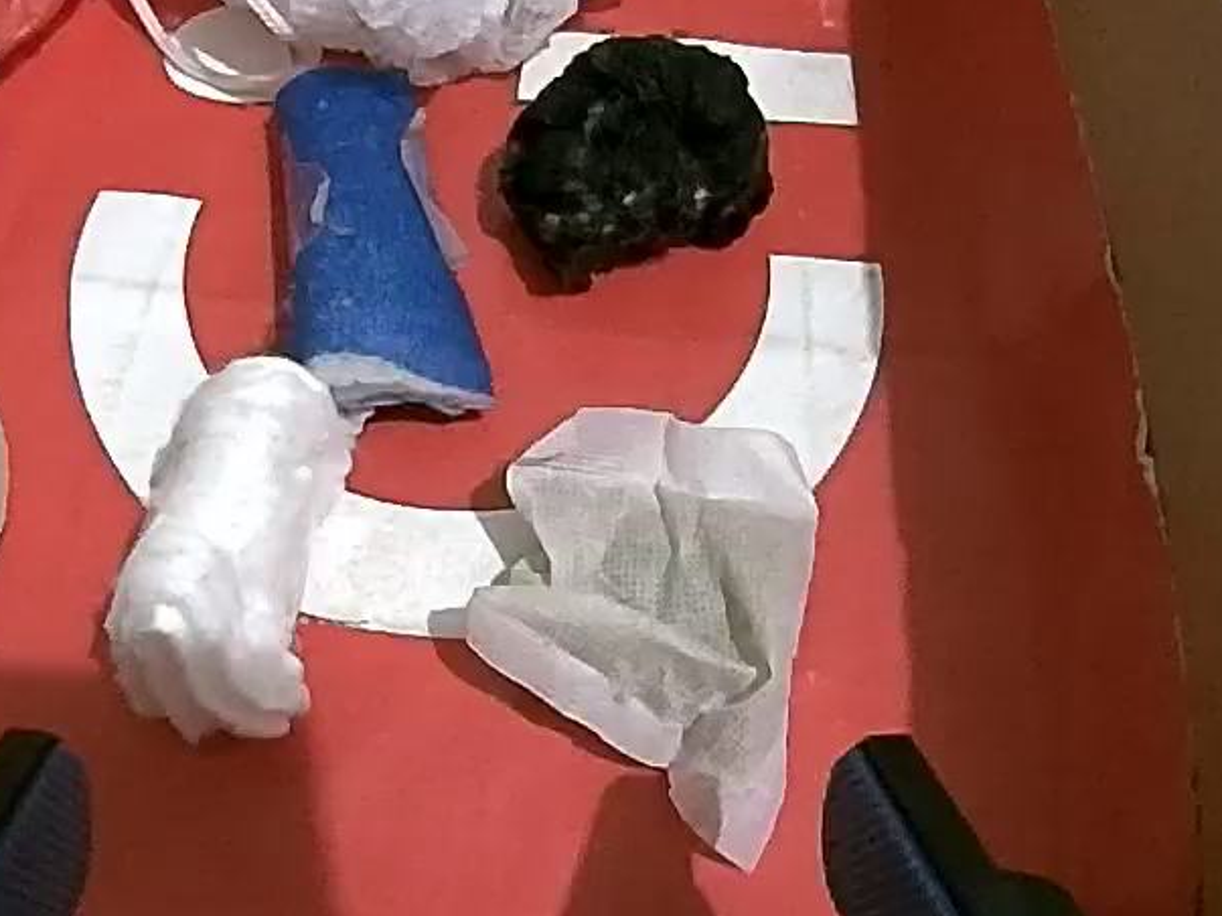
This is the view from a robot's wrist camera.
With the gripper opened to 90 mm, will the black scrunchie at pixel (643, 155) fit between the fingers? Yes.
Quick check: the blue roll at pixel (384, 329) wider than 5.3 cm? No.
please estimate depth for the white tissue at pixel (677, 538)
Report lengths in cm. 16.2 cm.
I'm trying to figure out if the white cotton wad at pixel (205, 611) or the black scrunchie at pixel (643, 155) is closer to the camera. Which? The white cotton wad.
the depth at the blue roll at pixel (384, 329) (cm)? 17.7 cm.
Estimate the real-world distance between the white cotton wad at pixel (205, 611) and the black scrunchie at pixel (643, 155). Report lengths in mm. 94 mm.
